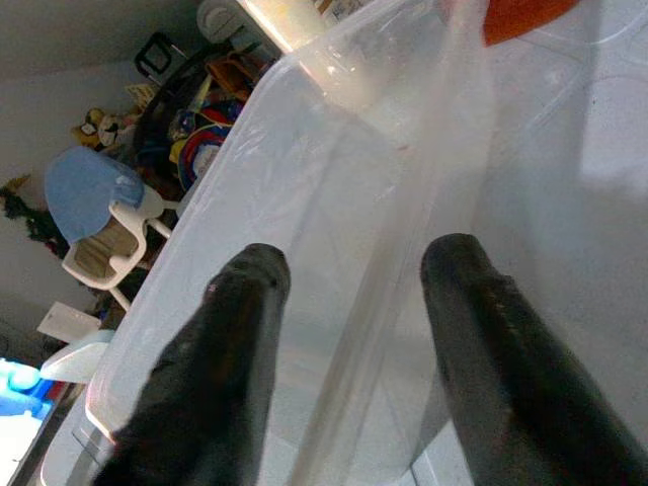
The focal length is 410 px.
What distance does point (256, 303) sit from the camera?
0.08 m

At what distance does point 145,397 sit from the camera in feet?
0.21

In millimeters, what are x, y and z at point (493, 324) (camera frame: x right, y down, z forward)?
(28, 14, 67)

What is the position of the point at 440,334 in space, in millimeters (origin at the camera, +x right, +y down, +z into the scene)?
(26, 21, 91)

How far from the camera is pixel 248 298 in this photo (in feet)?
0.25

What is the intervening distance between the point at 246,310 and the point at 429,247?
5.4cm

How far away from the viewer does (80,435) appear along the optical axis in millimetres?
237

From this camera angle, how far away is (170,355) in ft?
0.22

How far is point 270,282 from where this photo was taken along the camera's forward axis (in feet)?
0.28

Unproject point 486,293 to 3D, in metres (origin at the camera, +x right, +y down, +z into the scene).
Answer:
(0.029, 0.010, 0.073)

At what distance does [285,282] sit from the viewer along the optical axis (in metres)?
0.10

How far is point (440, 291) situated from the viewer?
3.52 inches

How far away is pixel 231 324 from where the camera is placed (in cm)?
7.0
